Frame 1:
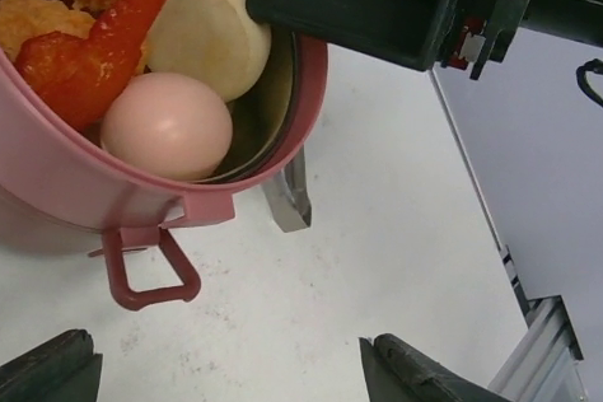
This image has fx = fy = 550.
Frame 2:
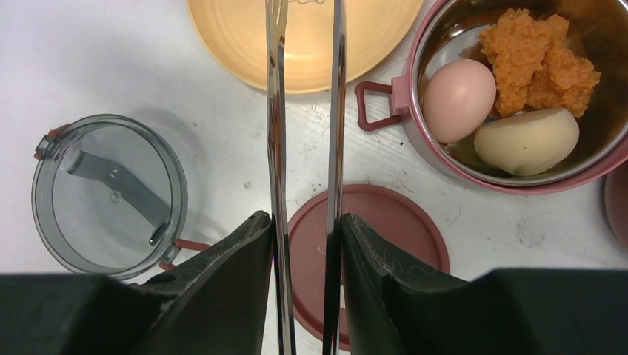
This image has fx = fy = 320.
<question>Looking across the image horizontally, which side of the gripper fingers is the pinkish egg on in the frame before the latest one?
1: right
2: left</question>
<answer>2</answer>
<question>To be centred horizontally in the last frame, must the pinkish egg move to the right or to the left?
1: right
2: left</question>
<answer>2</answer>
